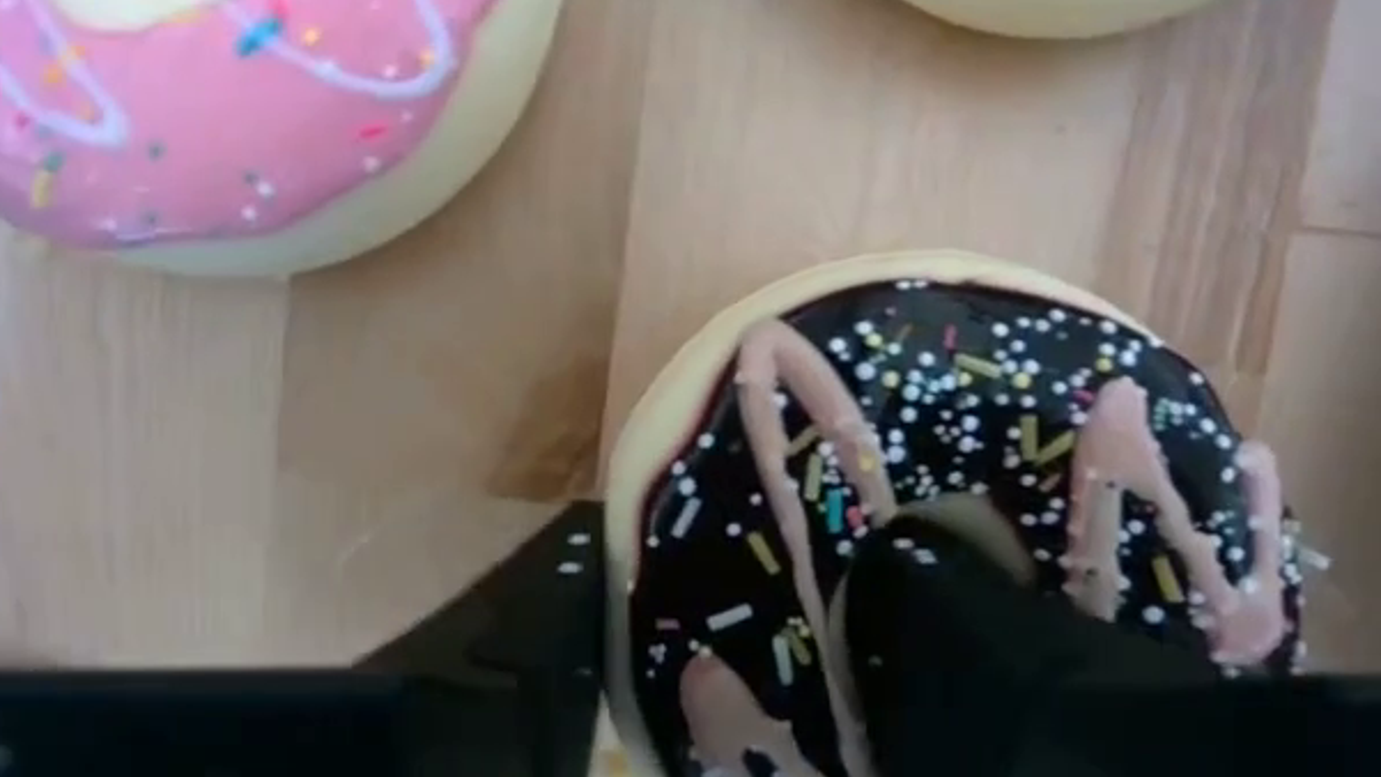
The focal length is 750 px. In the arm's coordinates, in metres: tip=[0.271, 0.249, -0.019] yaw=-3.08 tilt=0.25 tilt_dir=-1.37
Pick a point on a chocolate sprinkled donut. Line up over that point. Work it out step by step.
Chocolate sprinkled donut: at (947, 502)
Where the gripper would land: (721, 515)
Gap right in the picture ≈ 0.021 m
Gap up in the picture ≈ 0.011 m
Picture right, in the arm's axes = (cos(yaw), sin(yaw)) = (cos(-3.08), sin(-3.08)) = (-0.998, -0.062)
Picture up, in the arm's axes = (-sin(yaw), cos(yaw)) = (0.062, -0.998)
Move = gap right * picture right + gap up * picture up = 0.021 * (-0.998, -0.062) + 0.011 * (0.062, -0.998) = (-0.020, -0.012) m
New position = tip + move = (0.271, 0.249) + (-0.020, -0.012) = (0.251, 0.237) m
Length of the move = sqrt((-0.020)^2 + (-0.012)^2) = 0.023 m
Lined up already (within 0.02 m)? 0.023 >= 0.02, so no
